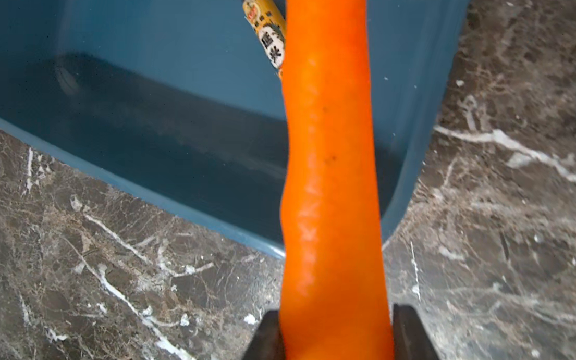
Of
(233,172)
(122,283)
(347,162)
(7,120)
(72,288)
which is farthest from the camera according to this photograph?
(72,288)

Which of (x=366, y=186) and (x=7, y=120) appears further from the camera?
(x=7, y=120)

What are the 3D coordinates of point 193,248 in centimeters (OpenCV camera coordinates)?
(-7.3, 4.9, 30.9)

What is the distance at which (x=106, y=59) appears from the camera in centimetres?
32.7

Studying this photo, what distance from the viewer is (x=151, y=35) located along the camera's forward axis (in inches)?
11.81

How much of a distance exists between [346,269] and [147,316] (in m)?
0.306

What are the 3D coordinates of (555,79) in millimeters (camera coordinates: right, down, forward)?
(154, -53, 175)

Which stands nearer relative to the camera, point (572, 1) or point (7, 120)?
point (572, 1)

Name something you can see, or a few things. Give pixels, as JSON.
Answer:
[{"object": "orange-handled sickle", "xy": [331, 89]}]

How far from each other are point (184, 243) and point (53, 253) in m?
0.160

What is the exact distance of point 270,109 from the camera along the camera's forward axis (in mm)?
255

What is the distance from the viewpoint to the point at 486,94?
0.192 m

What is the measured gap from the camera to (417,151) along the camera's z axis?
0.147 metres

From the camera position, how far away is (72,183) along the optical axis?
36.8 centimetres

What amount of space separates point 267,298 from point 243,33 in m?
0.186

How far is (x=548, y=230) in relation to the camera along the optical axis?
18.8 cm

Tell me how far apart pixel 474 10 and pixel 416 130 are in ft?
0.342

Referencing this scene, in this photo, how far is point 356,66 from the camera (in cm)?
6.7
